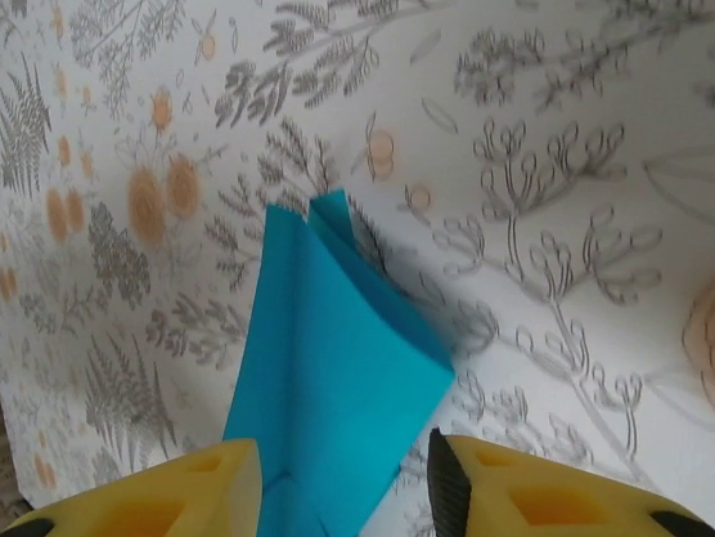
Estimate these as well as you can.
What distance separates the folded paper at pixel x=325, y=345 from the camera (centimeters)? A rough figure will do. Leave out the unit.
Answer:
17
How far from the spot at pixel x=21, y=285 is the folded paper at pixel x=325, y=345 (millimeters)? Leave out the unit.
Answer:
424
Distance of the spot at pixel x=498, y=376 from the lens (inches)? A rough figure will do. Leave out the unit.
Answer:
5
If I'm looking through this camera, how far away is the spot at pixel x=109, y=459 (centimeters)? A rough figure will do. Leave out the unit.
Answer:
37
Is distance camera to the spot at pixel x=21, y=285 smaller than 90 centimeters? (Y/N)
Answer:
Y.
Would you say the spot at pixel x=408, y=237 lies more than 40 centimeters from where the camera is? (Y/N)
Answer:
N.
